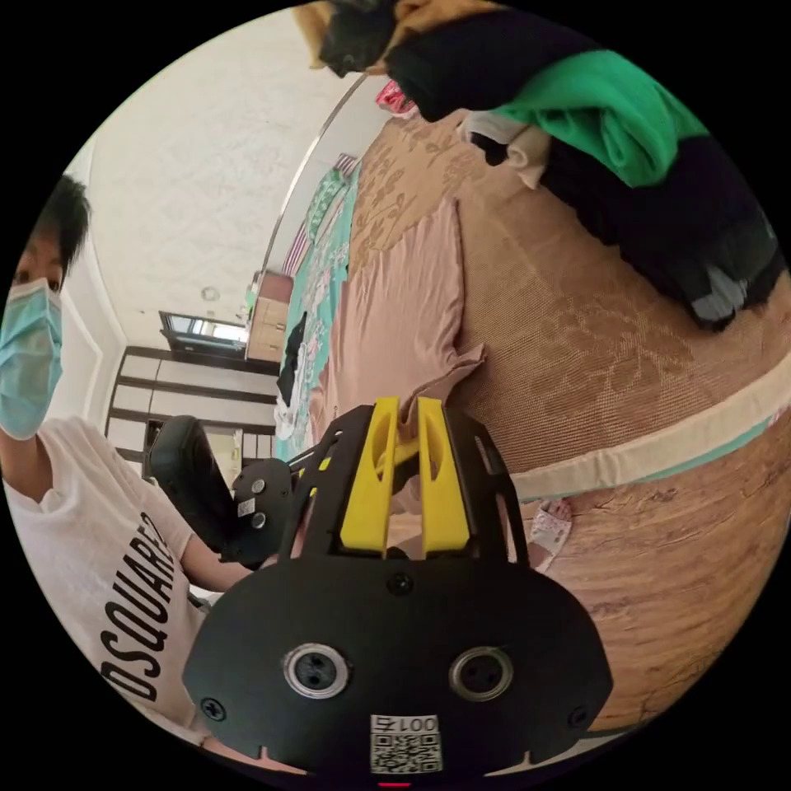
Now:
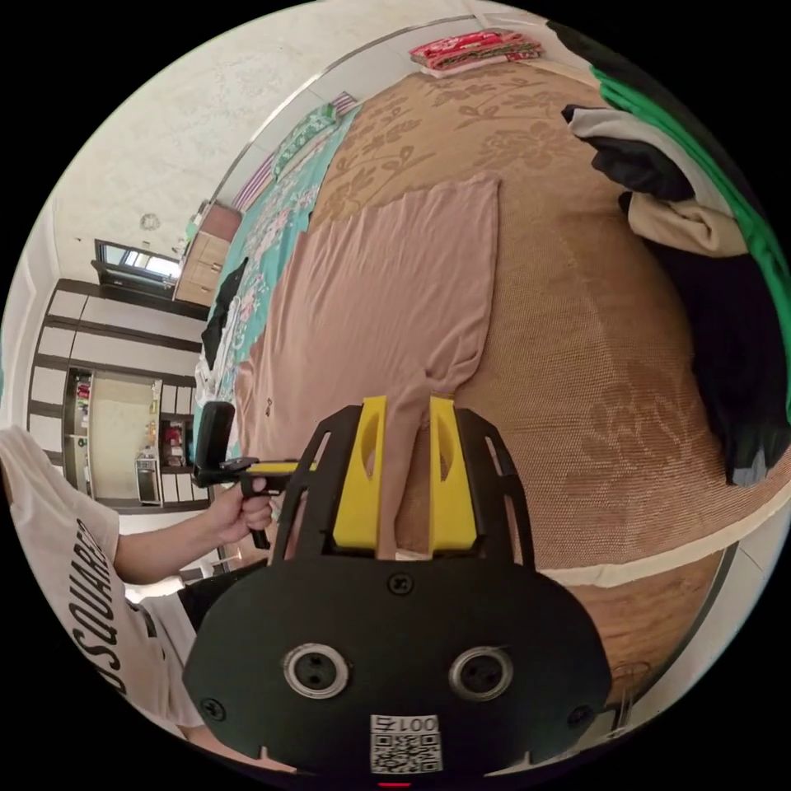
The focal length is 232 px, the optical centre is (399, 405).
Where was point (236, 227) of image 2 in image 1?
[290, 290]
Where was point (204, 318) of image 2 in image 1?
[277, 372]
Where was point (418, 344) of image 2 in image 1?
[424, 331]
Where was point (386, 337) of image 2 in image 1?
[406, 334]
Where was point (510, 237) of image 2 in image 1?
[468, 238]
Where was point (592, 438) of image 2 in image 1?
[546, 345]
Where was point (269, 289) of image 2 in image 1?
[328, 330]
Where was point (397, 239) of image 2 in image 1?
[404, 268]
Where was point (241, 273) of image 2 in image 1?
[303, 325]
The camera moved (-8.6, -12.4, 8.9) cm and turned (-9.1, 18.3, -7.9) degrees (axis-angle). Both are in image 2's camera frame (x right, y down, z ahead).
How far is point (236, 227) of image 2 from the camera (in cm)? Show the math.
Match in image 1: (290, 290)
Lens distortion: too large to triangulate
Depth by eye: about 142.3 cm
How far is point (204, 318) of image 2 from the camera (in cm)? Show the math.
Match in image 1: (277, 372)
Lens distortion: too large to triangulate
Depth by eye: about 286.3 cm
